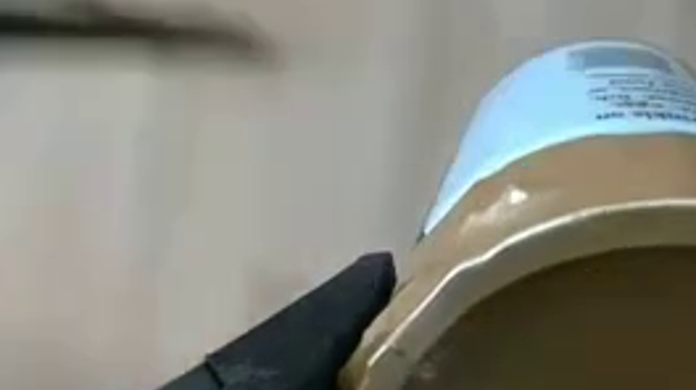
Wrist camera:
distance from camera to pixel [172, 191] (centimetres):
35
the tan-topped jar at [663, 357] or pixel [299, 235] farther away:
pixel [299, 235]
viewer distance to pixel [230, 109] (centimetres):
34
